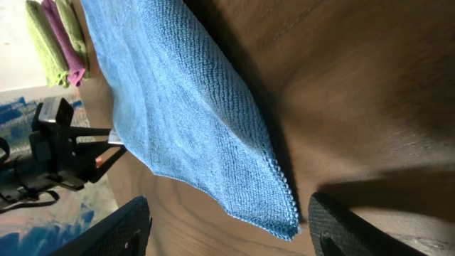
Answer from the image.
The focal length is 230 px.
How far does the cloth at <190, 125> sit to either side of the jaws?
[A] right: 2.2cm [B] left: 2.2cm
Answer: [B]
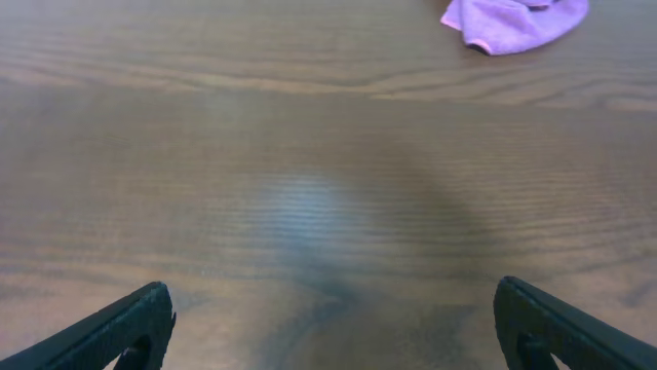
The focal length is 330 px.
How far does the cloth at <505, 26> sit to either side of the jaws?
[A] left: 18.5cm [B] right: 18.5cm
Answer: [B]
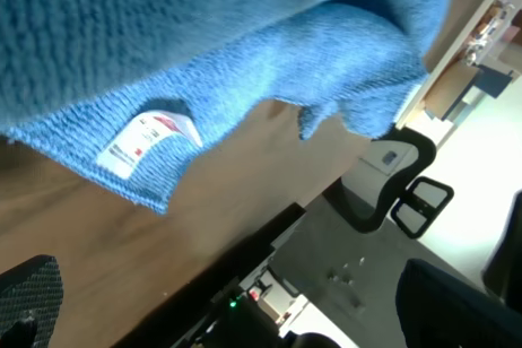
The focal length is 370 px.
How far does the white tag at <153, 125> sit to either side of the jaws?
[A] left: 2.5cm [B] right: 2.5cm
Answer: [A]
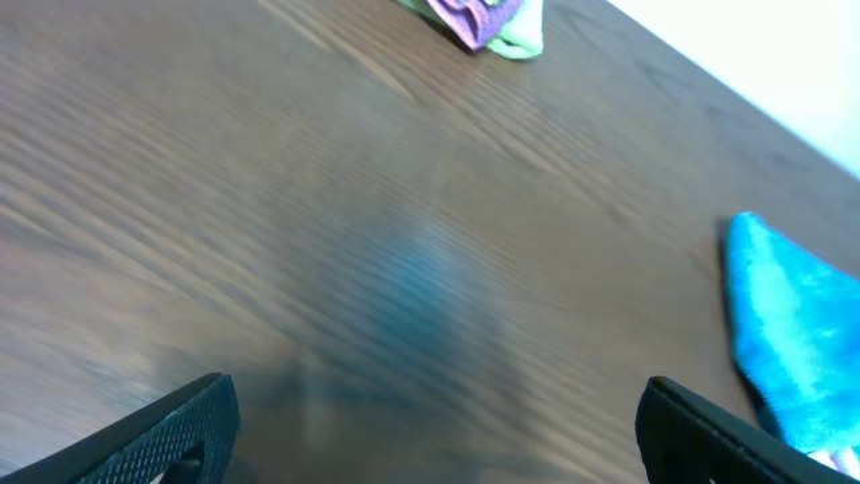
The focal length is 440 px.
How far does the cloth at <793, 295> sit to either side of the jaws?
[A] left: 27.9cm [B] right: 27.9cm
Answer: [B]
